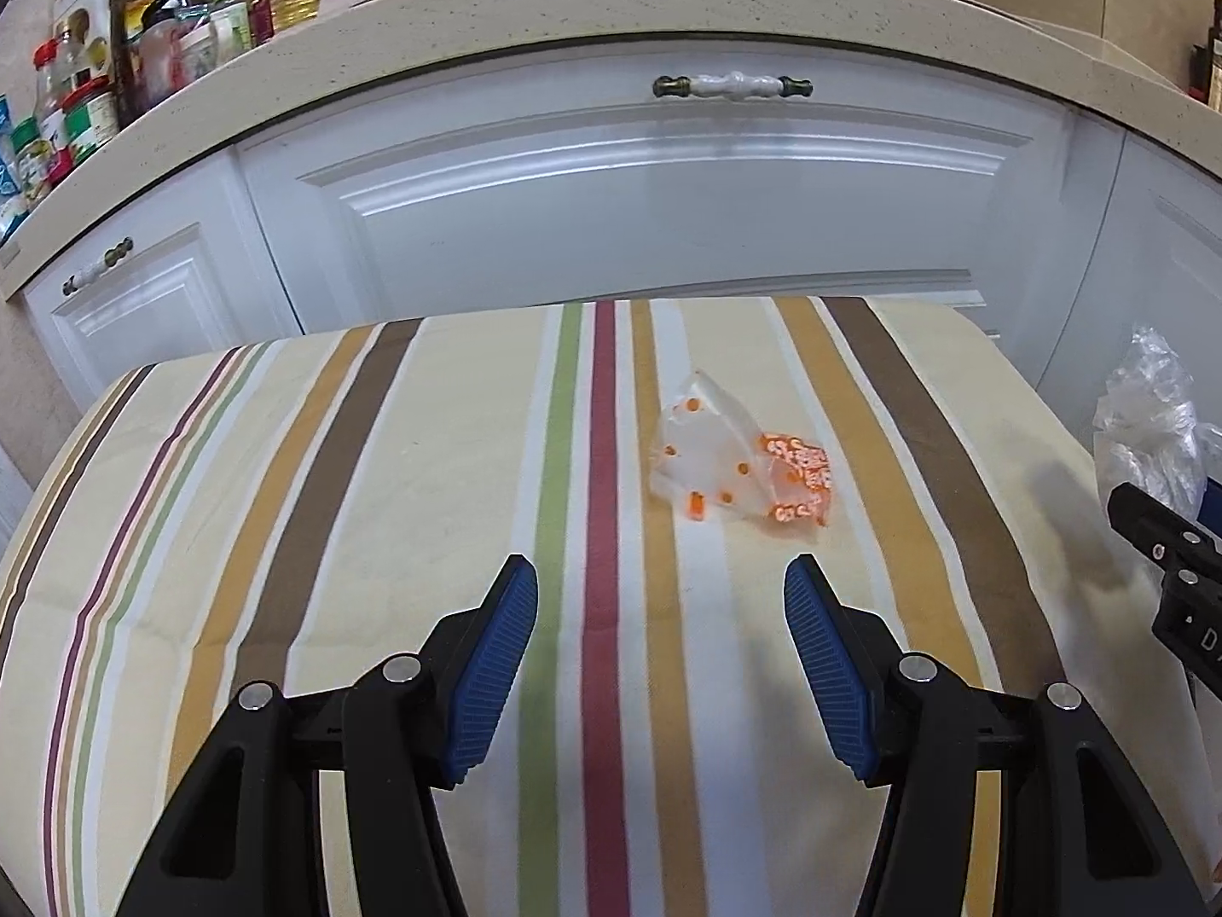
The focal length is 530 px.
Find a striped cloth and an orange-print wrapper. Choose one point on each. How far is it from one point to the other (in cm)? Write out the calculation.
Striped cloth: at (269, 510), depth: about 20.2 cm
Orange-print wrapper: at (715, 464), depth: about 18.6 cm
Difference in the image plane: about 21.1 cm
Depth difference = 20.2 - 18.6 = 1.6 cm
Distance = sqrt(difference in the image plane^2 + depth difference^2) = sqrt(21.1^2 + 1.6^2) = 21.2 cm
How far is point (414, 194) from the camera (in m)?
0.340
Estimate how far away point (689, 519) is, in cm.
19.7
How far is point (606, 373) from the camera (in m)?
0.264
